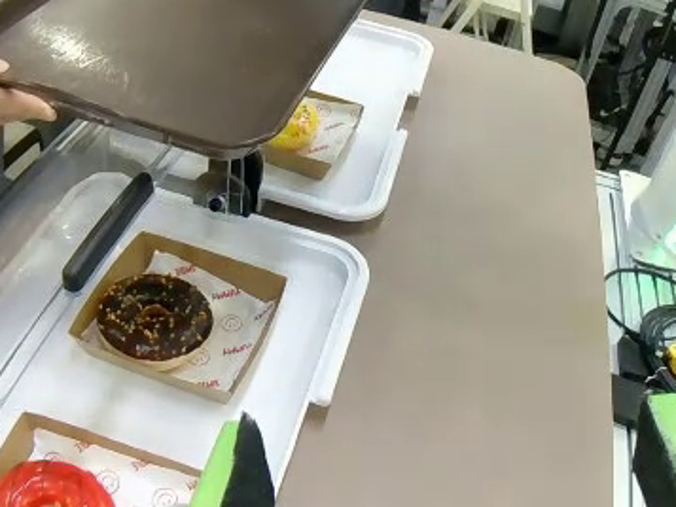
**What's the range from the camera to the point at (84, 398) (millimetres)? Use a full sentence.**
In camera coordinates, the point at (84, 398) has a depth of 500 millimetres.

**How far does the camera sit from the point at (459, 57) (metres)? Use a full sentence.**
The distance from the camera to the point at (459, 57) is 1.020 metres.

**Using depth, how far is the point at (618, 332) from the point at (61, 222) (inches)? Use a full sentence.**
The distance of the point at (618, 332) from the point at (61, 222) is about 26.8 inches.

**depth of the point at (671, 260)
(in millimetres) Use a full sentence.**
The camera sees the point at (671, 260) at a depth of 956 millimetres.

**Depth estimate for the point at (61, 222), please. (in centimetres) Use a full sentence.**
The point at (61, 222) appears at a camera distance of 61.2 centimetres.

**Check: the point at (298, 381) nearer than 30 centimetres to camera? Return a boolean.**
False

